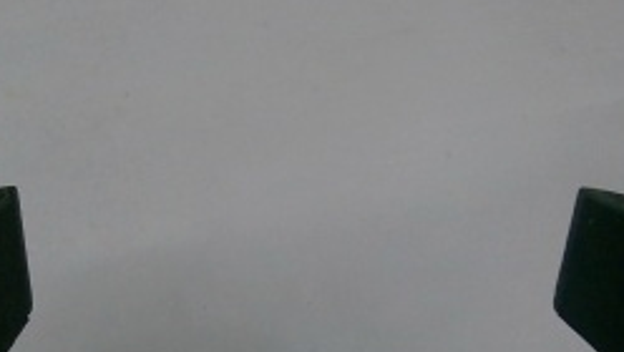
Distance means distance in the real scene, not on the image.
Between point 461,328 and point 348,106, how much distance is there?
10.2 centimetres

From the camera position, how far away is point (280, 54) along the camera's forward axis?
0.25m

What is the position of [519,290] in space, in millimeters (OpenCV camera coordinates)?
(71, 40, 195)

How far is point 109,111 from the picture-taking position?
0.689 ft

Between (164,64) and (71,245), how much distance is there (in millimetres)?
94

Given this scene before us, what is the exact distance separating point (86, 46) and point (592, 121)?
226 millimetres

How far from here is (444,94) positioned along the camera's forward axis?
0.829 ft

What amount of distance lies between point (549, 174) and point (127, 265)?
0.559 ft

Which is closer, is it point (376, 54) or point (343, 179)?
point (343, 179)

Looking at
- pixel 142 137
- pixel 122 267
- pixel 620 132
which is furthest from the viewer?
pixel 620 132

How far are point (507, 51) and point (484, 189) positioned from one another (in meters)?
0.09

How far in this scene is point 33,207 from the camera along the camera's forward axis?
0.18 meters

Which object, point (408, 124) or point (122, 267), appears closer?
point (122, 267)

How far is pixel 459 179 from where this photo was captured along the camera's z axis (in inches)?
8.74

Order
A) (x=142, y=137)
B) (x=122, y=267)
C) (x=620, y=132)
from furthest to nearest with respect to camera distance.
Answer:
(x=620, y=132), (x=142, y=137), (x=122, y=267)

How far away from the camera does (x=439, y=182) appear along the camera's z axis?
21.9 cm

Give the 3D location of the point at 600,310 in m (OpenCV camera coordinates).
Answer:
(0.045, 0.021, 0.090)

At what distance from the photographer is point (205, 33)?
249 millimetres

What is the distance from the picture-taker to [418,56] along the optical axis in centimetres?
26.6

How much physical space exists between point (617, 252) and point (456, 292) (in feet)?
0.35

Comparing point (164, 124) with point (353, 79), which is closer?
point (164, 124)

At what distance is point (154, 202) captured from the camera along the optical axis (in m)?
0.19

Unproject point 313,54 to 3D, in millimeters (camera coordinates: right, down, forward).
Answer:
(0, -56, 254)
